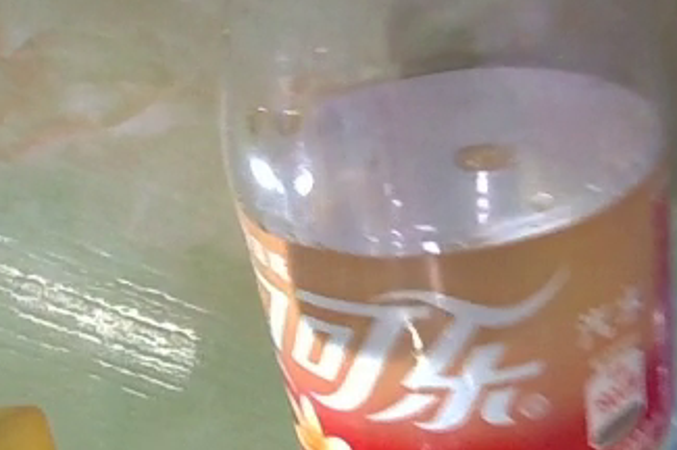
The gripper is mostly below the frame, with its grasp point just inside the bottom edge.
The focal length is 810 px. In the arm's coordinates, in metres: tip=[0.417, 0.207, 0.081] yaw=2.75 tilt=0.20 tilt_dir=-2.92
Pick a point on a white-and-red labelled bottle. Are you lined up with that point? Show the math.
White-and-red labelled bottle: pixel (444, 115)
Spot straight below the gripper: (449, 401)
Offset right in the picture: about 0.003 m
Offset up in the picture: about 0.033 m
Picture right, in the arm's axes = (cos(yaw), sin(yaw)) = (cos(2.75), sin(2.75)) = (-0.924, 0.382)
Picture up, in the arm's axes = (-sin(yaw), cos(yaw)) = (-0.382, -0.924)
Move = offset right * picture right + offset up * picture up = 0.003 * (-0.924, 0.382) + 0.033 * (-0.382, -0.924) = (-0.015, -0.029) m
New position = tip + move = (0.417, 0.207) + (-0.015, -0.029) = (0.402, 0.178) m
Distance to move = sqrt((-0.015)^2 + (-0.029)^2) = 0.033 m
Lined up (within 0.02 m)? 0.033 >= 0.02, so no
